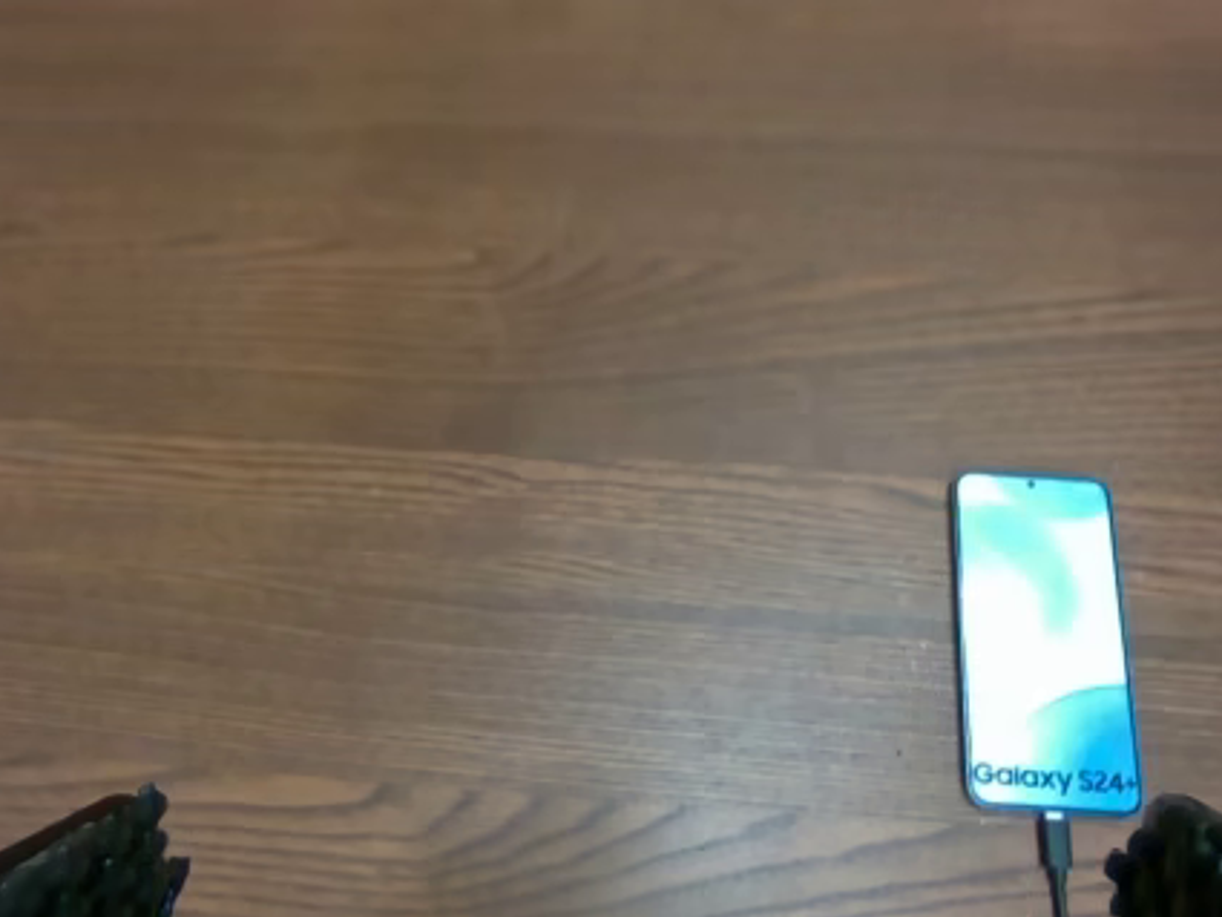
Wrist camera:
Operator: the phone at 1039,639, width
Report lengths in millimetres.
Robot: about 80 mm
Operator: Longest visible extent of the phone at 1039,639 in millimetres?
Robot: about 162 mm
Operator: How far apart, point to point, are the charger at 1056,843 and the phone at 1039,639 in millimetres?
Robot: about 90 mm
